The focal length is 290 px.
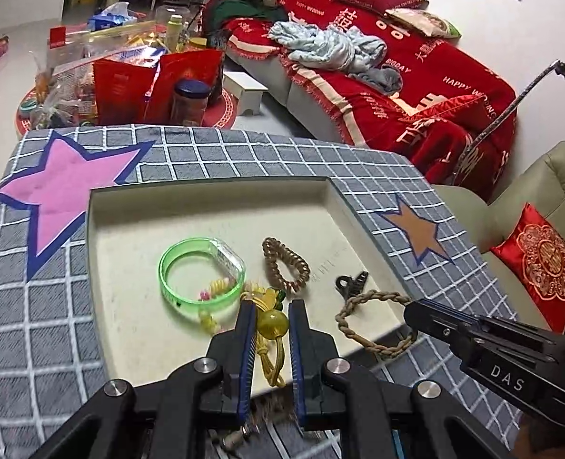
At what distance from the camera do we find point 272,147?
455 mm

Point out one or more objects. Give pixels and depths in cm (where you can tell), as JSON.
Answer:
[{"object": "yellow bead cord bracelet", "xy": [273, 325]}, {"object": "beige armchair", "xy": [556, 194]}, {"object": "cream tray", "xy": [137, 356], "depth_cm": 18.7}, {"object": "red sofa", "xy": [413, 65], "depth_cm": 146.6}]

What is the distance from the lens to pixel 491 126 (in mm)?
743

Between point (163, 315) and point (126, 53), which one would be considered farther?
point (126, 53)

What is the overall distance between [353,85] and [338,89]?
0.099m

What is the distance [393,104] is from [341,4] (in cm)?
122.8

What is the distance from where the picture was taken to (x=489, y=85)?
46.30 inches

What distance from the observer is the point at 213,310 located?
0.232 m

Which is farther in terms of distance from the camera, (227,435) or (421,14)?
(421,14)

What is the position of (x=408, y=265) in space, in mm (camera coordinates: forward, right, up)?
(377, 174, -50)

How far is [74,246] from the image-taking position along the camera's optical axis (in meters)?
0.225

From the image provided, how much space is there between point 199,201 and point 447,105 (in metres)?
1.168

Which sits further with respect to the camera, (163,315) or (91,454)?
(163,315)

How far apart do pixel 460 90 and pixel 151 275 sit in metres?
1.744

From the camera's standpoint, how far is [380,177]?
522 mm

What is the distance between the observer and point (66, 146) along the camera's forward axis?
11.55 inches

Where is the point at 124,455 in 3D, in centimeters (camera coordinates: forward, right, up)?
(4.4, -3.5, -5.1)

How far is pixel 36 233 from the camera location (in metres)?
0.213
